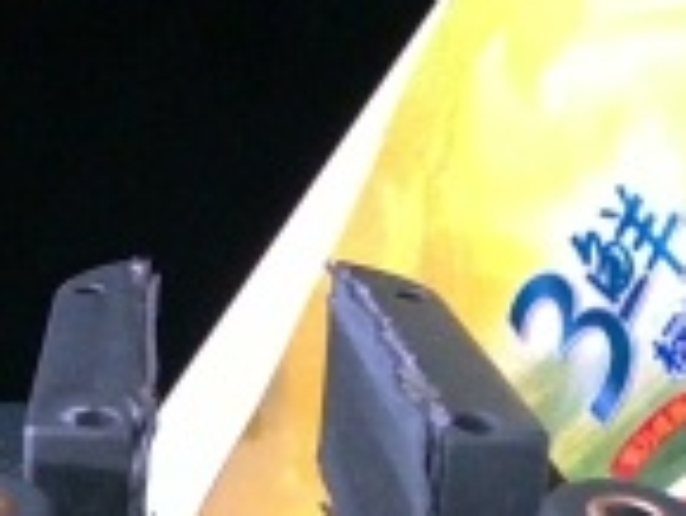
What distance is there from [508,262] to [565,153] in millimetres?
17

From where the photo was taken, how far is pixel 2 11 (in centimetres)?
95.6

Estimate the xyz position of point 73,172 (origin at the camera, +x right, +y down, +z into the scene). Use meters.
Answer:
(-0.282, -0.089, 1.045)

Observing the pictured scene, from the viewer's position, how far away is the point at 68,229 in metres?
1.055

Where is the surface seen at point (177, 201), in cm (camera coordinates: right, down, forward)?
(-18.6, -6.3, 113.4)

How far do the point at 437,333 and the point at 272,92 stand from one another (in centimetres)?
110.9

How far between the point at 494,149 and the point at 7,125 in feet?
3.015

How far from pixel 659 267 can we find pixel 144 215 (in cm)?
98.8

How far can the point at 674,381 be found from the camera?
0.540 ft

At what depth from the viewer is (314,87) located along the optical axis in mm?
1216

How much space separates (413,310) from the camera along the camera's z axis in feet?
0.311

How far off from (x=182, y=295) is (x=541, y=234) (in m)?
1.043

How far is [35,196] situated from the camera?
1.023m

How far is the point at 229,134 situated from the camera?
1157 millimetres

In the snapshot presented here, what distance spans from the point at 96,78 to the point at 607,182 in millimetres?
943

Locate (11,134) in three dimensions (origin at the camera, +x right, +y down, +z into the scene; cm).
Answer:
(-33.2, -12.4, 99.2)

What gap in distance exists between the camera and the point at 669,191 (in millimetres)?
158

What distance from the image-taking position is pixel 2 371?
1048mm
